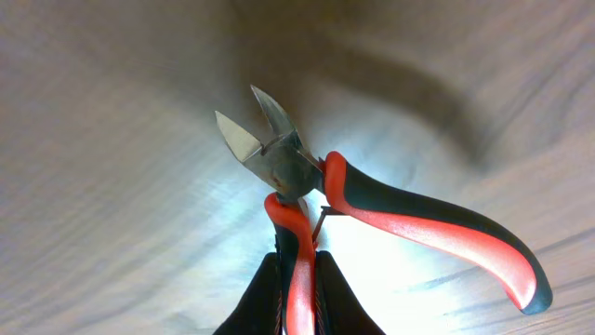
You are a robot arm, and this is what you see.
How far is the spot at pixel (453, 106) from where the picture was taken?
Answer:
Roughly 11.3 cm from the viewpoint.
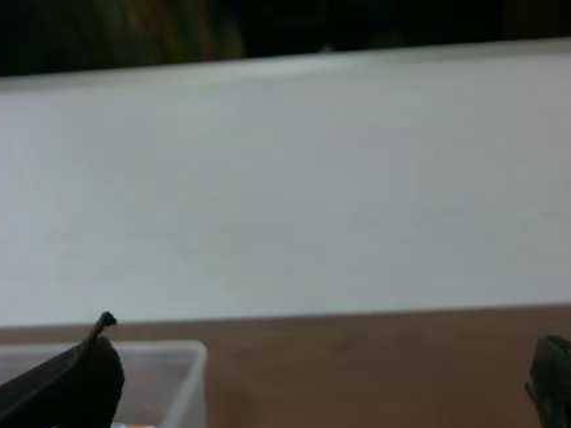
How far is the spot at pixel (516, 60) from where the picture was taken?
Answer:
Roughly 52.8 cm from the viewpoint.
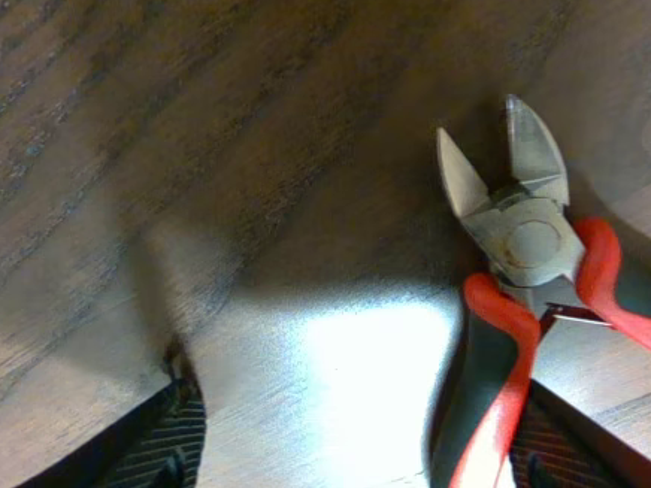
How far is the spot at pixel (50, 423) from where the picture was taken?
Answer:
Roughly 10.3 cm from the viewpoint.
